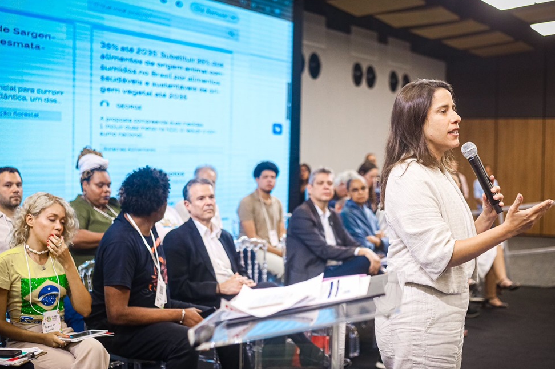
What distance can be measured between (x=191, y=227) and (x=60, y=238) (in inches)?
34.4

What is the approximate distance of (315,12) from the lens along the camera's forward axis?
7.89 metres

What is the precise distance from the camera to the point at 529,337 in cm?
458

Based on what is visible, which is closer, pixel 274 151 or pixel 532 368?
pixel 532 368

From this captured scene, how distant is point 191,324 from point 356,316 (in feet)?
5.47

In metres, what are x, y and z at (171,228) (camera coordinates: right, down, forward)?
(-0.73, 0.31, 4.08)

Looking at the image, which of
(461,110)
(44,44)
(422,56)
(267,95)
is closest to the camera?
(44,44)

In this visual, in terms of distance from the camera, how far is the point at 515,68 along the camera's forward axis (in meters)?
6.39

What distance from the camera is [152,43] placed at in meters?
4.26

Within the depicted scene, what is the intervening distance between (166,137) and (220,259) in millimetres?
1237

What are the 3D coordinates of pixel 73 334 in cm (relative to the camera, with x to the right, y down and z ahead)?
(-88, 65, 253)

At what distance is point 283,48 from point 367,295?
4.31 m

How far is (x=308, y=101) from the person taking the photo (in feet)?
26.5

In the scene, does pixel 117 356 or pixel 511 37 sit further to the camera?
pixel 511 37

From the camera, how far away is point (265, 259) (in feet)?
14.0

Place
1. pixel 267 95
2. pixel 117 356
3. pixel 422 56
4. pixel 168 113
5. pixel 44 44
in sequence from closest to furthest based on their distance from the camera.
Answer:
pixel 117 356 → pixel 44 44 → pixel 168 113 → pixel 267 95 → pixel 422 56

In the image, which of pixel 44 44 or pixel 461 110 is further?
pixel 461 110

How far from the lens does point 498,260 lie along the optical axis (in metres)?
5.68

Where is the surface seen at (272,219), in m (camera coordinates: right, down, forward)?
(-0.05, 0.30, 5.05)

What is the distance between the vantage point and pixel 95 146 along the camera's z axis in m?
3.89

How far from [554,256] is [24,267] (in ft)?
25.5

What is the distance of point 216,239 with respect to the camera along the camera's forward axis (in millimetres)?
3542

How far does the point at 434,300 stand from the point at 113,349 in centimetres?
165
